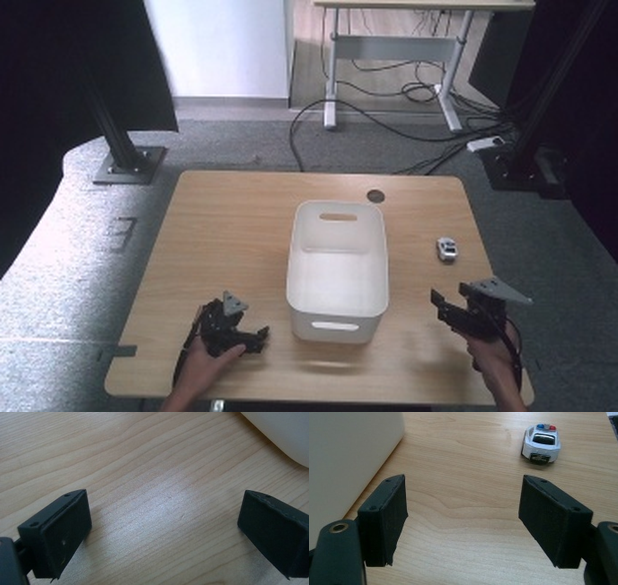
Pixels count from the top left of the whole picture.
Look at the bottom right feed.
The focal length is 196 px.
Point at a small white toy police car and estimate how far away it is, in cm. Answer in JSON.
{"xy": [541, 444], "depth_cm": 22.2}
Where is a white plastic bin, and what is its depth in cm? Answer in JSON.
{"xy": [314, 451], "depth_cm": 15.7}
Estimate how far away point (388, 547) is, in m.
0.074
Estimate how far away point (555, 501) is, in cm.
7.5
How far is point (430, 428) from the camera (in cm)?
30.8
